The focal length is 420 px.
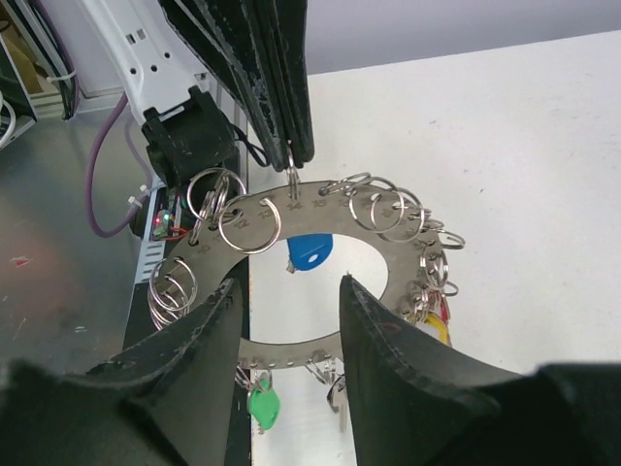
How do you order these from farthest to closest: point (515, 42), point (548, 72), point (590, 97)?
point (515, 42) > point (548, 72) > point (590, 97)

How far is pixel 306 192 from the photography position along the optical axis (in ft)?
0.520

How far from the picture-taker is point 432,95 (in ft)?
2.017

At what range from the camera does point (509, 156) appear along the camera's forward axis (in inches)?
20.48

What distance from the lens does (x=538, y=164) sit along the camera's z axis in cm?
50.8

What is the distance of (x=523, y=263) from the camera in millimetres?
423

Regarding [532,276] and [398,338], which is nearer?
[398,338]

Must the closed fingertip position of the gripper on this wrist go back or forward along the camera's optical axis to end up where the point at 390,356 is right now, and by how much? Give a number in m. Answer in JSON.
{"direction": "back", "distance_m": 0.069}

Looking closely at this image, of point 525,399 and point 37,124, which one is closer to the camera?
point 525,399

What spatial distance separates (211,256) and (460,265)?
12.66 inches

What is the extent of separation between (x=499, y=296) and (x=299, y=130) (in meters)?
0.330

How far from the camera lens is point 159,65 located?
1.250 ft

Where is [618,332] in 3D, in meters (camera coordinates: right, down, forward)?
(0.268, 0.087, 0.371)

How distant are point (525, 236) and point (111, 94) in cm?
65.5

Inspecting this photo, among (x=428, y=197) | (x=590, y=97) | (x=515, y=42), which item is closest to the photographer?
(x=428, y=197)

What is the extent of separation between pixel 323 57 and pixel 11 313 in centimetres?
61.3

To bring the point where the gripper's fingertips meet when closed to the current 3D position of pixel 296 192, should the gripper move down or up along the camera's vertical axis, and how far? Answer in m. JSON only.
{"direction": "up", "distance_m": 0.034}

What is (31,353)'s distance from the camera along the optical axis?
0.406 m

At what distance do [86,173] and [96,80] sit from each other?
21.8 centimetres

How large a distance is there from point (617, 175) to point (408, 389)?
1.799 ft

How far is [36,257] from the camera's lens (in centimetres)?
48.4

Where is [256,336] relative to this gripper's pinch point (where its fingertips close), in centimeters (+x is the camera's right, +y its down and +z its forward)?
(-4.5, 8.0, 24.9)

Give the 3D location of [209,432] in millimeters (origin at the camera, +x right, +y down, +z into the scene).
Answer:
(-21, 42, 87)

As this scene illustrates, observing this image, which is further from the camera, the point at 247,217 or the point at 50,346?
the point at 50,346

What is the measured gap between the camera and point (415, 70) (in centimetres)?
66.2

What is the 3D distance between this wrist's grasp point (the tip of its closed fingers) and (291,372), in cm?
24.8

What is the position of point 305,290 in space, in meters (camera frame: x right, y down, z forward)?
(-0.006, 0.058, 0.424)
